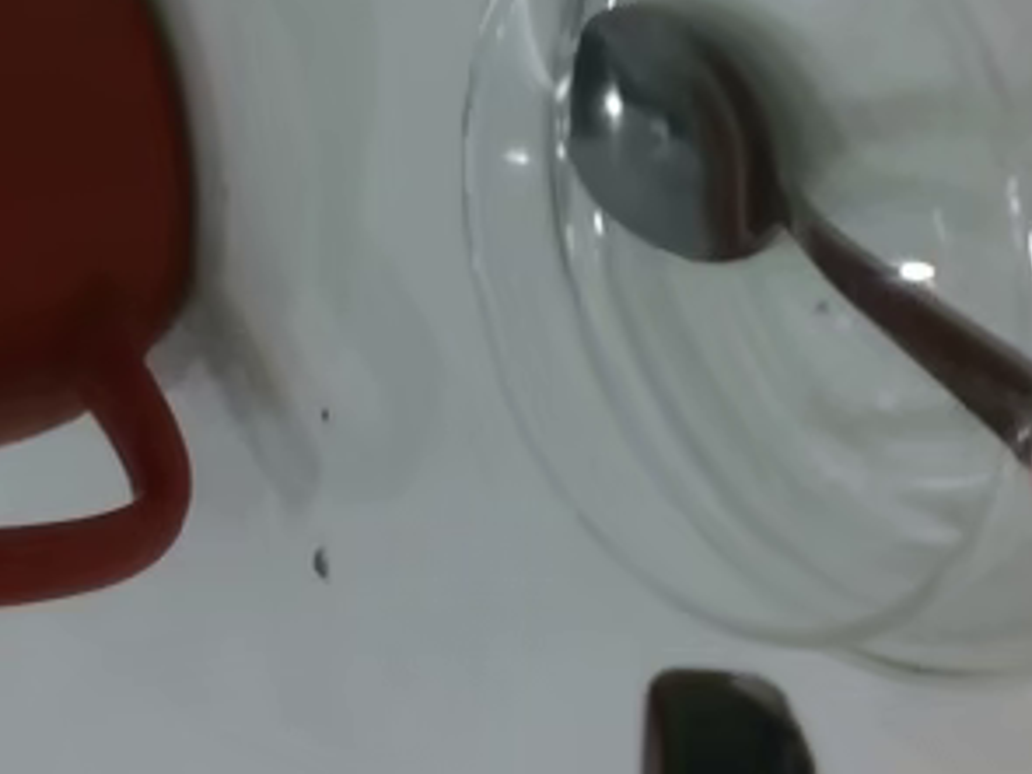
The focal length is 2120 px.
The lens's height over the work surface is 15.3 centimeters.
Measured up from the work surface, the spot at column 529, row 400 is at 0.0 centimeters.
